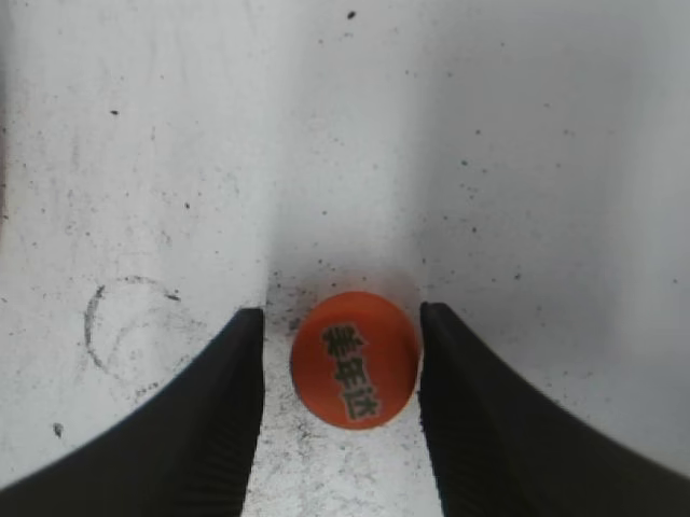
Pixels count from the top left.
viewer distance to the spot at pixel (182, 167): 12.9 centimetres
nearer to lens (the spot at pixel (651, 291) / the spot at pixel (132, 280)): the spot at pixel (651, 291)
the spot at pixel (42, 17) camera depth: 13.0 centimetres
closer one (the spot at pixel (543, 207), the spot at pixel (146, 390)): the spot at pixel (543, 207)
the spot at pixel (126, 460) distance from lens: 6.6 centimetres
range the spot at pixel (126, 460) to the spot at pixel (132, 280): 7.7 centimetres
